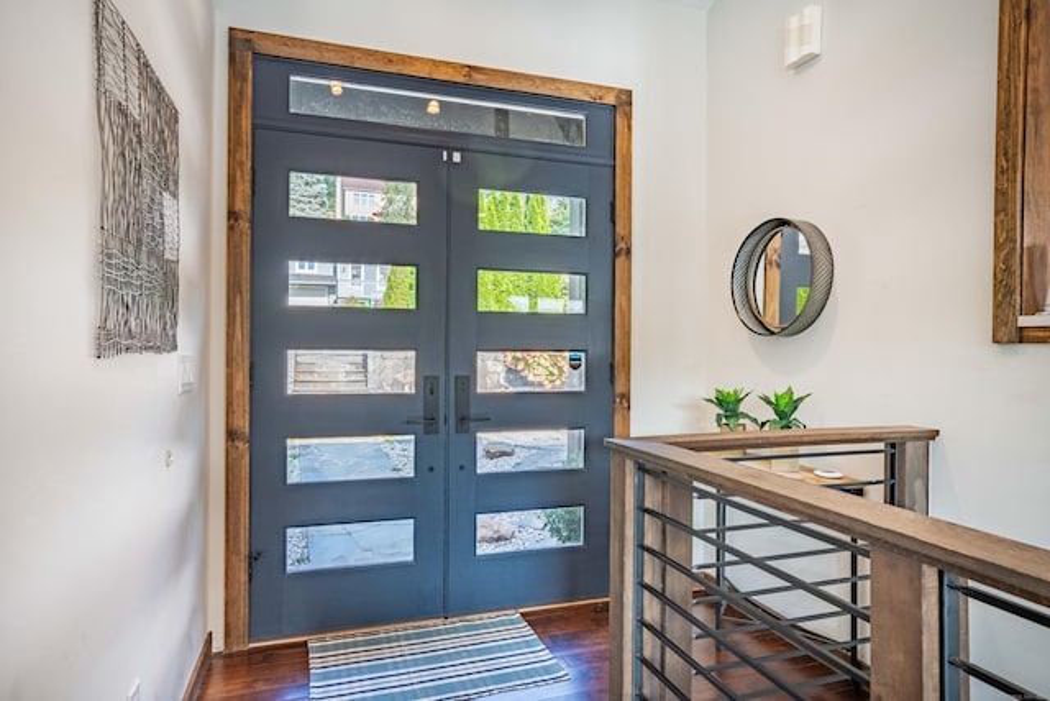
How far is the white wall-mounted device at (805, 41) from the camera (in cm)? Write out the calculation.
Edge pixels: (804, 6), (802, 65)
Physical span ≈ 26.6 cm
Span in pixels = √((804 − 802)² + (65 − 6)²) = 59 px
Focal length ≈ 620 px
Depth = focal length × physical span / span in pixels = 620 × 26.6 / 59 = 279.5 cm
